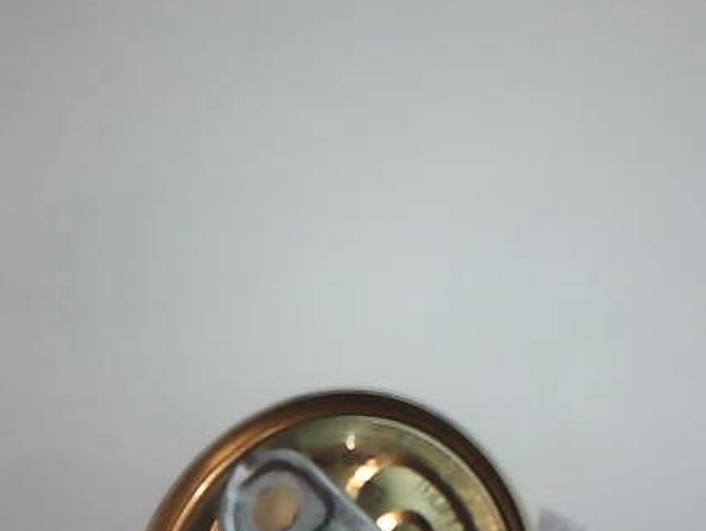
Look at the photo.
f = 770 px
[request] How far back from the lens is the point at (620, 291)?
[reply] Depth: 234 mm.
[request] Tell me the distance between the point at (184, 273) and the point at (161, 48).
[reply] It's about 124 mm.
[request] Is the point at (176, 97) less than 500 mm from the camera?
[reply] Yes
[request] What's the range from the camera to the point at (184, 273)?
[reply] The point at (184, 273) sits about 267 mm away.
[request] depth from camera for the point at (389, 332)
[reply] Looks like 240 mm.
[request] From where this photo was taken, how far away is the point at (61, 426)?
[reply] 240 mm, roughly.
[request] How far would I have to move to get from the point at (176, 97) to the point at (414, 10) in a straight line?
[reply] approx 107 mm
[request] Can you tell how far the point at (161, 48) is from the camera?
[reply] Looks like 341 mm.
